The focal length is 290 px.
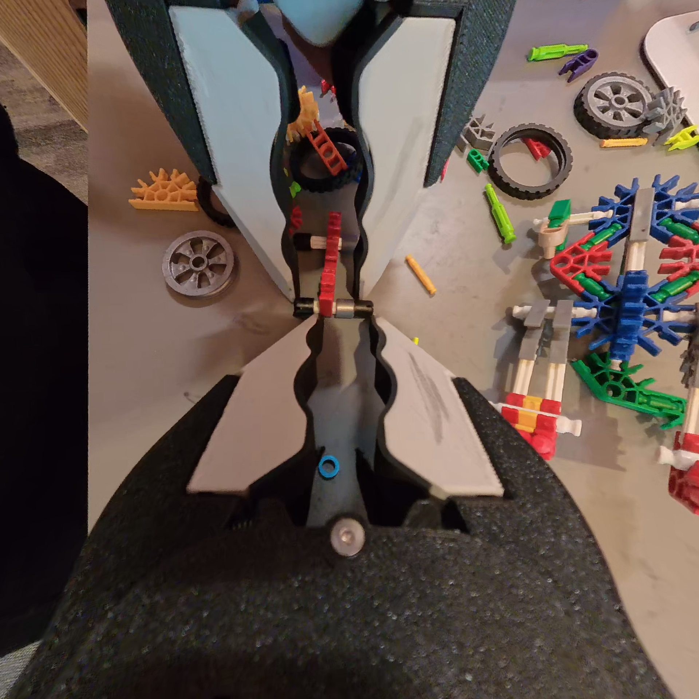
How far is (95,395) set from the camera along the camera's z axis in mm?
149

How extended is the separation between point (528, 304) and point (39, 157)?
7.026 feet

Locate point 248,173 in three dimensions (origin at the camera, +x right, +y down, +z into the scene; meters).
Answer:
(-0.034, -0.059, 0.097)

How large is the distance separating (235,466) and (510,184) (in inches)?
7.74

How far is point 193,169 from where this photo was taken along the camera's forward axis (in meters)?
0.18

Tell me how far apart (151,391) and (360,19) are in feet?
0.56

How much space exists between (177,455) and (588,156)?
0.26 metres

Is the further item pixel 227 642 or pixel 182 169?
pixel 182 169

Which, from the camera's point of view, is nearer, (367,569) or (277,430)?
(367,569)

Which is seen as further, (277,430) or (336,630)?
(277,430)

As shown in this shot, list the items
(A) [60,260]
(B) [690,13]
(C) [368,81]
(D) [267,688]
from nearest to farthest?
(D) [267,688], (C) [368,81], (A) [60,260], (B) [690,13]

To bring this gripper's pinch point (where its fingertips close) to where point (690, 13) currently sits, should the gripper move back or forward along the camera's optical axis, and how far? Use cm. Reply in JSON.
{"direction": "forward", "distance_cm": 4.4}

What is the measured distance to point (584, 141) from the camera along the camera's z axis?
18.1 centimetres

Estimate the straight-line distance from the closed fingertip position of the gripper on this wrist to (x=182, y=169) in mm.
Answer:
142

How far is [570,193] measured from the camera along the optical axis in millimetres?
173

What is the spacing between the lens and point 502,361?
0.499 ft

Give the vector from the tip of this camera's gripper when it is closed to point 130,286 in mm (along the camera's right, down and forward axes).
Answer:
(-122, -20, 10)

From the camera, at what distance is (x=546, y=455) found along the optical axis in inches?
4.30

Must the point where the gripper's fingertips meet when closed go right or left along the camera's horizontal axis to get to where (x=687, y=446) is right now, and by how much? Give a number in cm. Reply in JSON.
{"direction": "right", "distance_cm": 11.5}

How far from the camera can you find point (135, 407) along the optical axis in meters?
0.15

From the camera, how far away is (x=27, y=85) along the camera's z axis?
4.783 ft

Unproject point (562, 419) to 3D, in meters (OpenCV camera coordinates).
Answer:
(0.082, 0.027, 0.113)

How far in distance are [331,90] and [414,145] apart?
145mm

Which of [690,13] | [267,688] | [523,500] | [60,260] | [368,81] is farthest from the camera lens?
[690,13]

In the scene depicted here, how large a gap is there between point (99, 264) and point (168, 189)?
0.06m

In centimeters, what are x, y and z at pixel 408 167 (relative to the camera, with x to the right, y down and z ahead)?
(2.0, -6.1, 9.9)

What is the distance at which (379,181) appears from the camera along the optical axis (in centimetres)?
10.1
